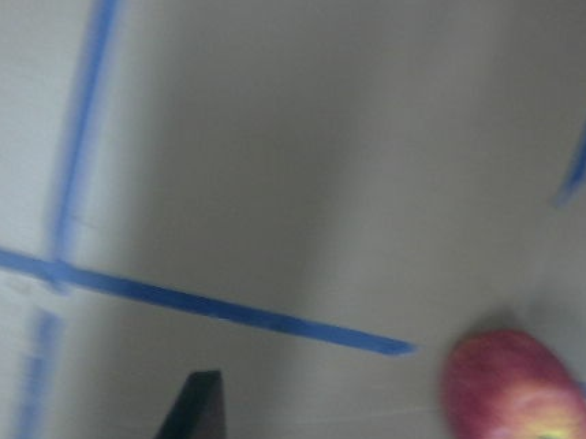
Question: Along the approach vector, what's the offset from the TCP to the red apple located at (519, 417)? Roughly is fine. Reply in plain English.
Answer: Along where the gripper points, the separation between its tips and the red apple located at (519, 417) is 5 inches.

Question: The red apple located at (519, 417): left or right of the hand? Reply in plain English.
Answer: From the hand's current position, the red apple located at (519, 417) is to the right.

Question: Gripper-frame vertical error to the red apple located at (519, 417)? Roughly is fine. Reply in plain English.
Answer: The up/down move of the end effector in its own frame that lines it up with the red apple located at (519, 417) is 3 inches down.

